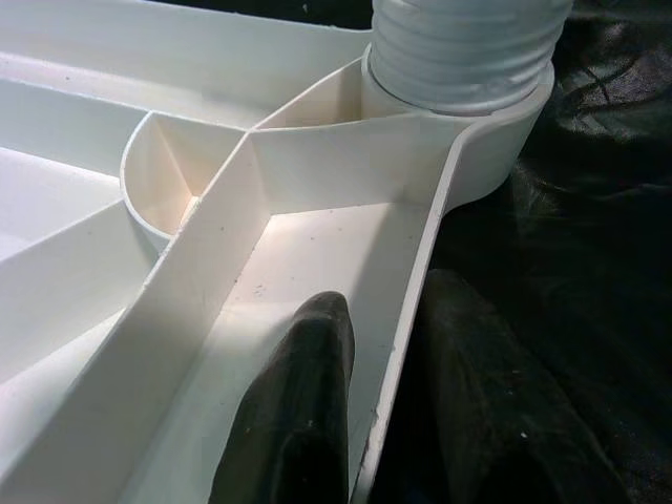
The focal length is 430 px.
Along the camera's viewing axis, the surface at 578,315 is 10.9 cm out.
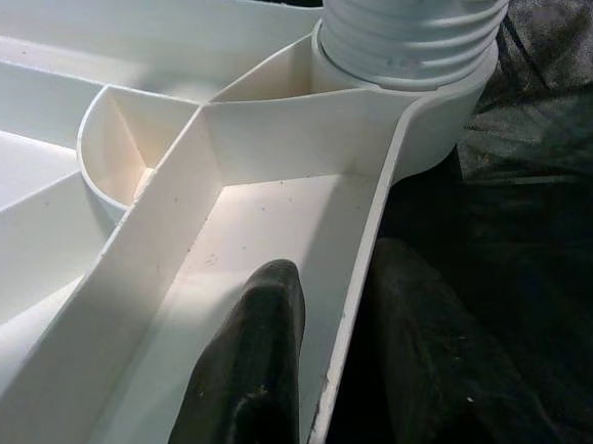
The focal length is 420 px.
Along the camera's viewing axis, the surface at 582,292 is 11.1 cm out.
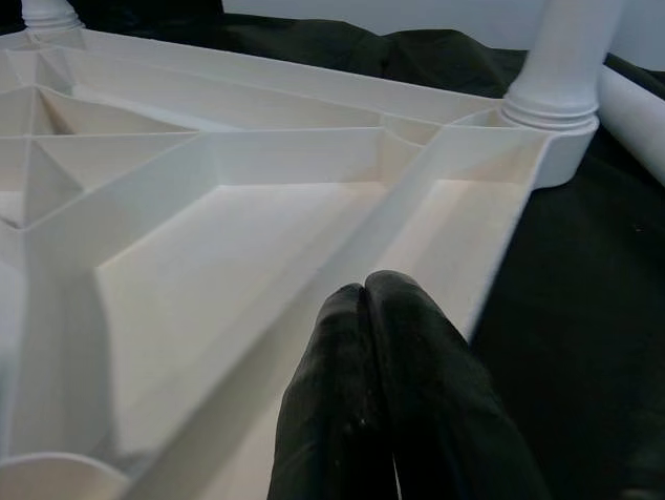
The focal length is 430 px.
Along the camera's viewing axis, the surface at 432,183 is 23.4 cm out.
